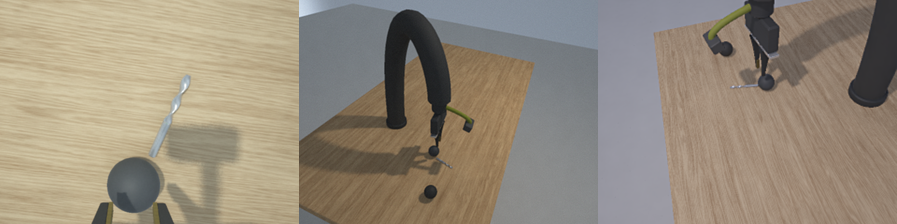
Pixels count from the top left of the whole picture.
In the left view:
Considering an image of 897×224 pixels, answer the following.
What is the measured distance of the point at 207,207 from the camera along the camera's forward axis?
0.214 metres

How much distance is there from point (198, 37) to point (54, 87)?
0.116 metres

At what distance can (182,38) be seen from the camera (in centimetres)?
16.4

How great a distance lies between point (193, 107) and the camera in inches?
7.12

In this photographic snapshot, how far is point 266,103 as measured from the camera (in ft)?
0.604

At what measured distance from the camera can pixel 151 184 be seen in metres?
0.160

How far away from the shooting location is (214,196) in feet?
0.689

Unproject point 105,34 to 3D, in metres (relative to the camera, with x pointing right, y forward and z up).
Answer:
(-0.032, 0.159, 0.057)

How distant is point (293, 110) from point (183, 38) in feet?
0.352

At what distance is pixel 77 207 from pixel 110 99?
0.114 m

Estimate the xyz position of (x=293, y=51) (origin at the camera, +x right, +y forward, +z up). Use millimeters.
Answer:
(105, 172, 45)

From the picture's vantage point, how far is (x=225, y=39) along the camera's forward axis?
16.6 centimetres

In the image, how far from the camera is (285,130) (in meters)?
0.193
